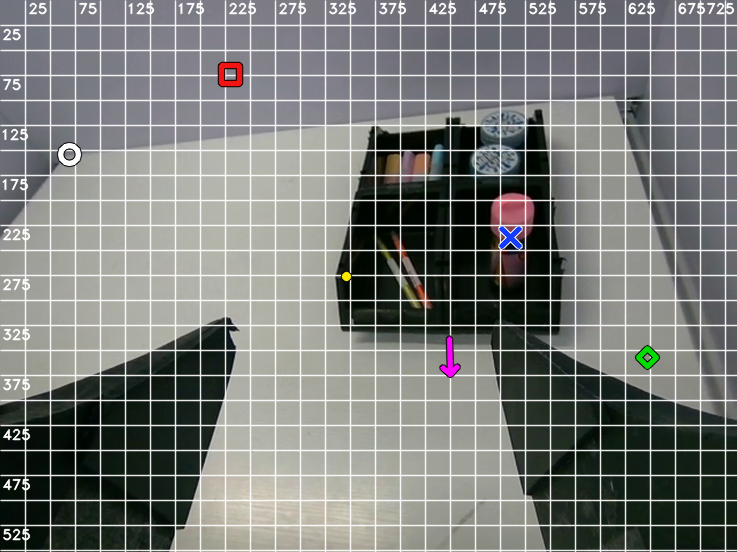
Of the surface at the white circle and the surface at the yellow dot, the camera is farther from the surface at the white circle.
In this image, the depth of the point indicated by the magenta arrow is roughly 499 millimetres.
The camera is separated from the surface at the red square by 777 millimetres.
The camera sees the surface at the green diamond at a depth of 466 millimetres.
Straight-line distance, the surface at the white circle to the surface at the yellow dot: 836 millimetres.
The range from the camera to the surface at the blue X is 466 millimetres.
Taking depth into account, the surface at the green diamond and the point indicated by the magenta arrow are 205 millimetres apart.
